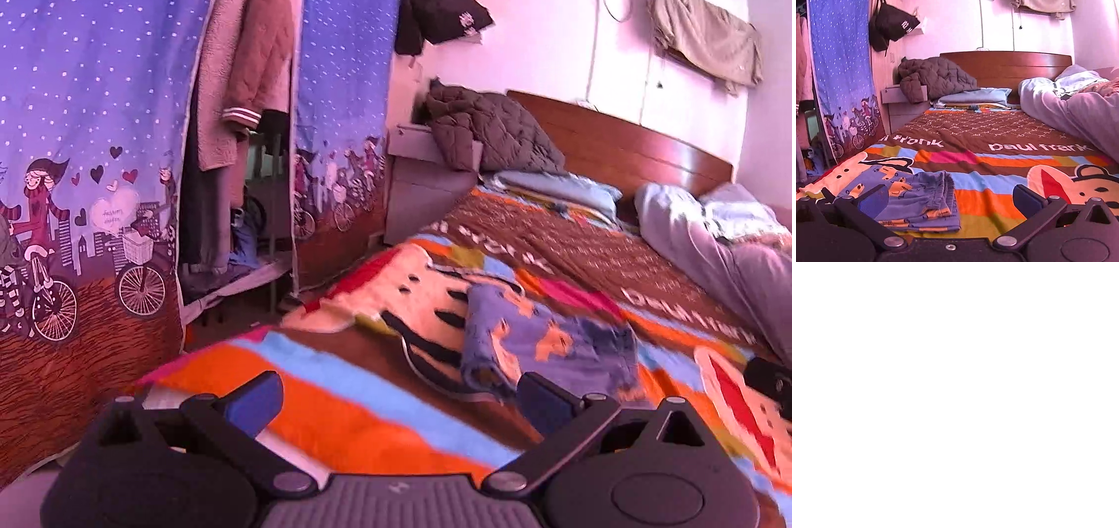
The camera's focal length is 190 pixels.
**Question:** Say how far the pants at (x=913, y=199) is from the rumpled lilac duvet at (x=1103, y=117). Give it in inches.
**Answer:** 24.9 in

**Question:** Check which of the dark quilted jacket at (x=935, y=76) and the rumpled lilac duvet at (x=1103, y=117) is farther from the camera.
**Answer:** the dark quilted jacket

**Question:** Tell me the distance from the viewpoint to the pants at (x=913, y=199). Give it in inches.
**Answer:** 12.7 in

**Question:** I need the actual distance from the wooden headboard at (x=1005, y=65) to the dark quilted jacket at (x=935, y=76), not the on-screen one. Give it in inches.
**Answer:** 30.9 in

